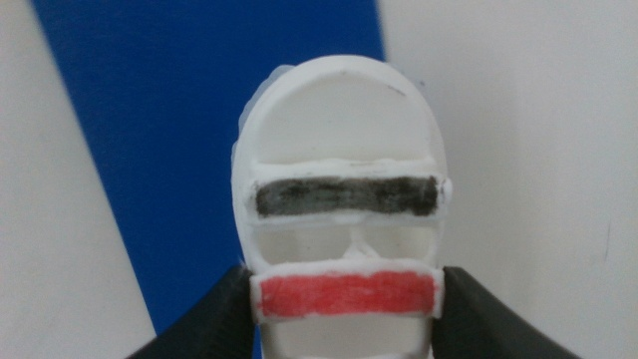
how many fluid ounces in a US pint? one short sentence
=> There are 16 fluid ounces in a US pint.
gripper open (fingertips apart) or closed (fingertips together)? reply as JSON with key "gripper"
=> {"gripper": "open"}
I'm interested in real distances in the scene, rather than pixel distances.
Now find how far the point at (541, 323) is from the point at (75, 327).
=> ~195 mm
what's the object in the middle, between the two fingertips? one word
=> Sandal
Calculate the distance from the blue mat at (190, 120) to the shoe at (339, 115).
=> ~67 mm
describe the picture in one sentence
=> A white sandal with one black and one red strap sits between two dark gripper fingertips, with a blue strip and a pale surface behind it.
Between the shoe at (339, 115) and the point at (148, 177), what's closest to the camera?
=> the shoe at (339, 115)
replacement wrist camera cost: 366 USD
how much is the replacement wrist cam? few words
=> 366 USD
